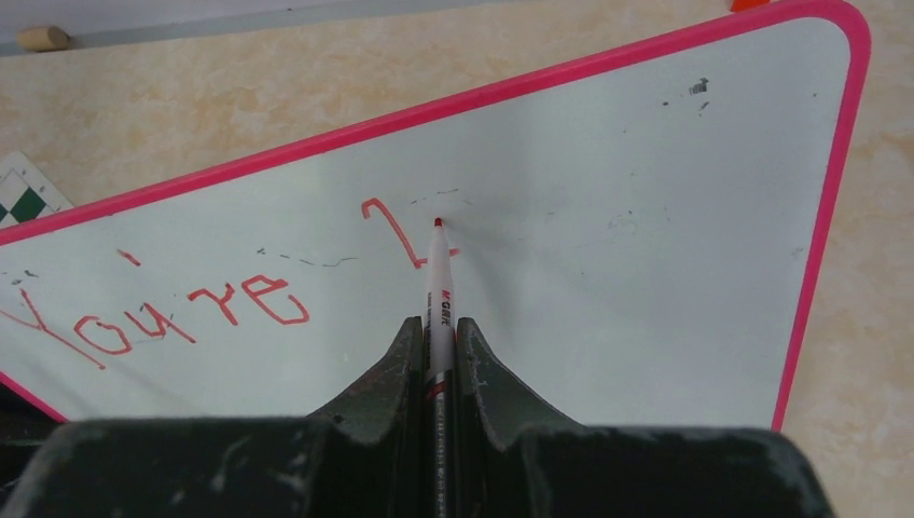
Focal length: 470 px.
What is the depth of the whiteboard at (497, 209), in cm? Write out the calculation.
Physical size ~ 30.6 cm
Edge pixels: (90, 205), (830, 214)
Size in the image = sqrt((830 - 90)**2 + (214 - 205)**2) = 740 px
Distance from the camera = focal length * physical size / size in the image = 470 * 30.6 / 740 = 19.4 cm
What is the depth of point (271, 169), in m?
0.18
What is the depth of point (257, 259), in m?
0.21
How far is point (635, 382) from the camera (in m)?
0.26
